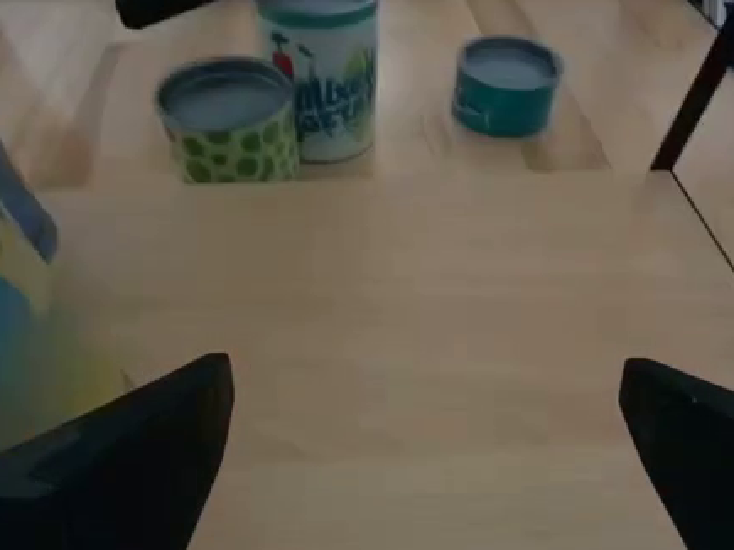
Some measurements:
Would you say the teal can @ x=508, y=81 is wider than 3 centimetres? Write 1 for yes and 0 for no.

1

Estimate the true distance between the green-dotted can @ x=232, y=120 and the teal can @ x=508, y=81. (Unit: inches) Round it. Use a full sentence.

The real-world distance between the green-dotted can @ x=232, y=120 and the teal can @ x=508, y=81 is approximately 6 inches.

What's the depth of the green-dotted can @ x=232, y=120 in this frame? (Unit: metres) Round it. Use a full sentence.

In this image, the depth of the green-dotted can @ x=232, y=120 is roughly 0.26 metres.

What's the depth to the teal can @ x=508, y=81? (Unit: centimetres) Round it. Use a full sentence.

The depth of the teal can @ x=508, y=81 is 32 centimetres.

